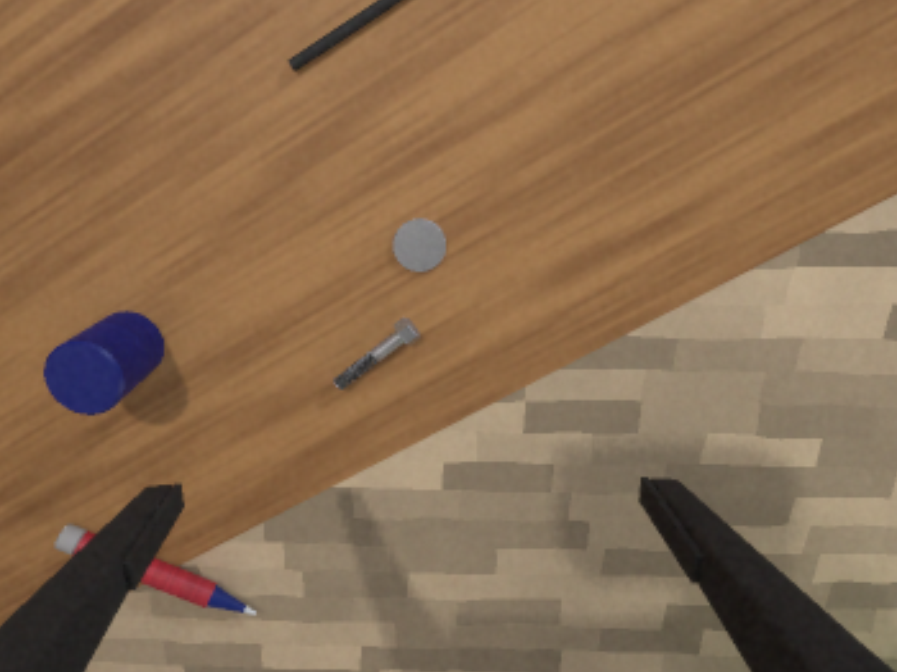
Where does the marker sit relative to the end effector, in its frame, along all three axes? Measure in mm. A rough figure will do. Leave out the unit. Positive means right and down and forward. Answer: (-106, 106, 97)
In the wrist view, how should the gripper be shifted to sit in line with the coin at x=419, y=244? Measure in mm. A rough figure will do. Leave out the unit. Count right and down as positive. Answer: (4, -40)
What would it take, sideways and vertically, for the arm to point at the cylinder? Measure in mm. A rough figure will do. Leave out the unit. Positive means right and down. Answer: (-104, -5)
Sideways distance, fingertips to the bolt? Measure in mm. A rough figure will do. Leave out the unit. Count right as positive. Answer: -12
